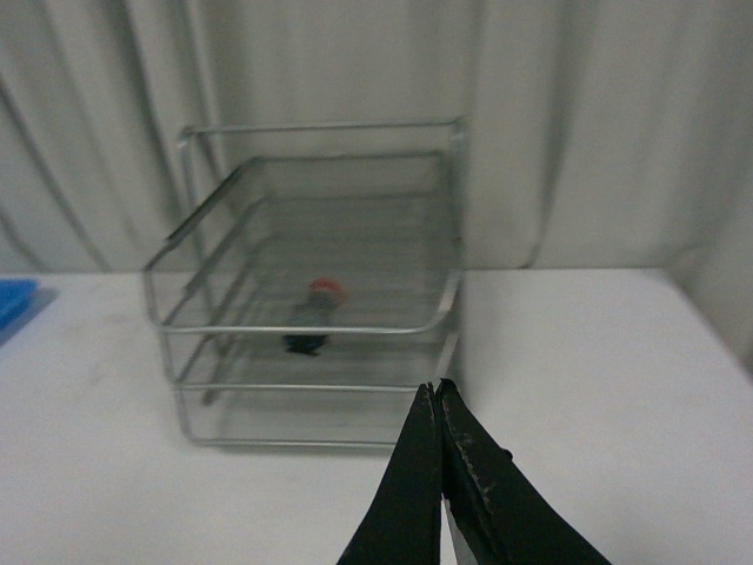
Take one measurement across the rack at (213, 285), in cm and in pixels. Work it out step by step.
Actual size ~ 25.6 cm
Edges: (145, 281), (459, 284)
Apparent size = sqrt((459 - 145)**2 + (284 - 281)**2) = 314 px
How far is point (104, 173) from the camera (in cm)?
62.9
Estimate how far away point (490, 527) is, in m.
0.063
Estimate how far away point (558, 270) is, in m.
0.666
